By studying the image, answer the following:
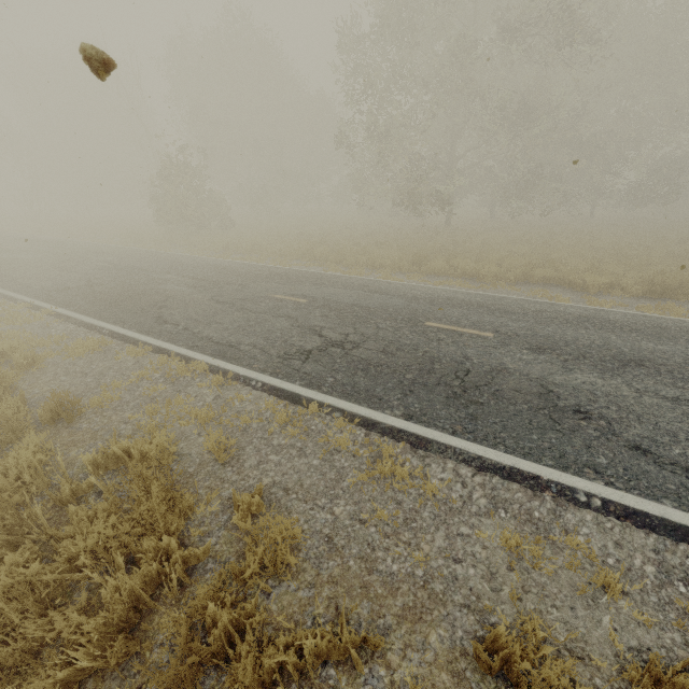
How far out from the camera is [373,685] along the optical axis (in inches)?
99.7

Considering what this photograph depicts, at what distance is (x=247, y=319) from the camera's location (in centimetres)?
866

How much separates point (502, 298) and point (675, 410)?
5575 millimetres

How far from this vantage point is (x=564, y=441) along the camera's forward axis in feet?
14.9

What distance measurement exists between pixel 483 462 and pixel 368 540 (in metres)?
1.79

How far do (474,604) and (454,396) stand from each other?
294cm

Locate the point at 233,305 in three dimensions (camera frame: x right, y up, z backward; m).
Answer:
(-3.11, 1.10, -9.62)

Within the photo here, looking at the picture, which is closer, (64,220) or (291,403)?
(291,403)

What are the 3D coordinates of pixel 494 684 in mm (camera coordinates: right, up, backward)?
(1102, -2492, -2527)

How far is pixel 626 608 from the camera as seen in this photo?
2936mm

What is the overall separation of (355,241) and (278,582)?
16905mm

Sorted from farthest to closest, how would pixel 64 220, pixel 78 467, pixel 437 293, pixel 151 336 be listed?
pixel 64 220
pixel 437 293
pixel 151 336
pixel 78 467

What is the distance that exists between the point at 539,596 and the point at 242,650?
8.31 ft

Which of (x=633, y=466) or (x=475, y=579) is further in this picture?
(x=633, y=466)

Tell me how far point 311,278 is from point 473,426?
8.83 metres

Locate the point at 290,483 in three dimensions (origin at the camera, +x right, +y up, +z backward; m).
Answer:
(-0.67, -1.71, -4.23)

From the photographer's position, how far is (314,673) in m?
2.60

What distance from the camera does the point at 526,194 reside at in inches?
860

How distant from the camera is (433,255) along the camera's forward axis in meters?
15.6

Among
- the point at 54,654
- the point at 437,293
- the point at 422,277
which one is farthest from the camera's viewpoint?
the point at 422,277
